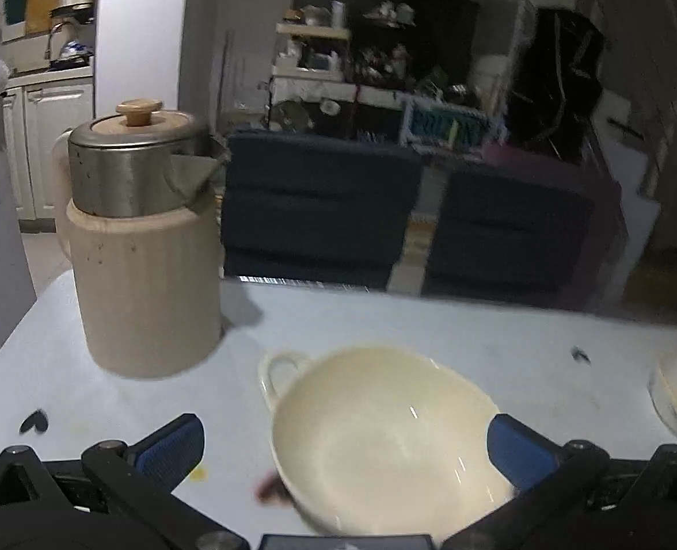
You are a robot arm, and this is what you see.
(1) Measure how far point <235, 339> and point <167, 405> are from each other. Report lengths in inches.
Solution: roughly 4.1 in
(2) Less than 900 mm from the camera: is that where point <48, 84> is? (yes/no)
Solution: no
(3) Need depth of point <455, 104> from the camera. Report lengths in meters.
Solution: roughly 1.772 m
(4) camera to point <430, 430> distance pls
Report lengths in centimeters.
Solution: roughly 34.1 cm
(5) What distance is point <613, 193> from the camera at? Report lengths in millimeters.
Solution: roughly 1712 mm
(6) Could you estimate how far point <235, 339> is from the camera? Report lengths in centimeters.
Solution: roughly 41.0 cm
